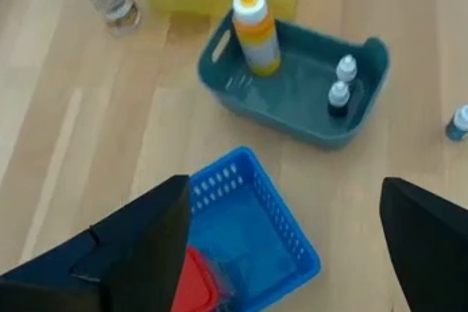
Input: Reading the image line by line, starting at the top like a page of text, which of the yellow-capped bottle at 256,29 or the red packet at 189,293 comes later?
[A] the yellow-capped bottle [B] the red packet
Output: [B] the red packet
Input: Trimming the image from the top edge downward, which of the yellow-capped bottle at 256,29 or the red packet at 189,293 stays visible longer?
[A] the yellow-capped bottle [B] the red packet
Output: [B] the red packet
